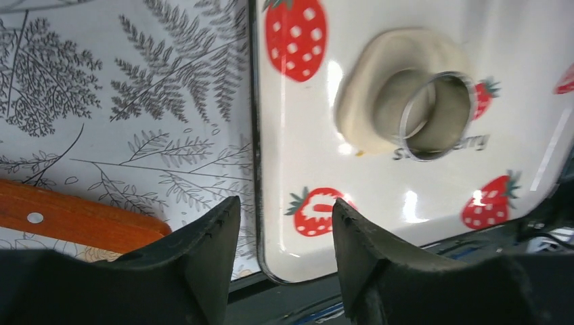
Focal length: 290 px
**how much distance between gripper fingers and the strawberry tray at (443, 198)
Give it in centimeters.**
21.2 cm.

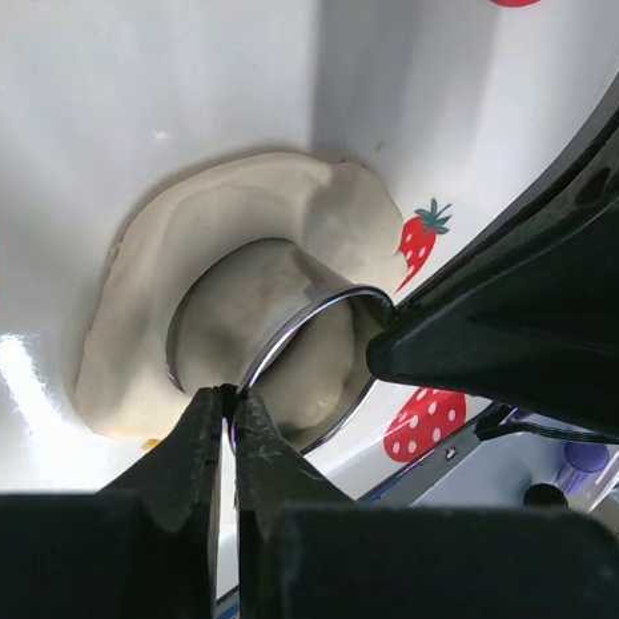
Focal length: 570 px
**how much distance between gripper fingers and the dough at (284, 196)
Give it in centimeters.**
5.6 cm.

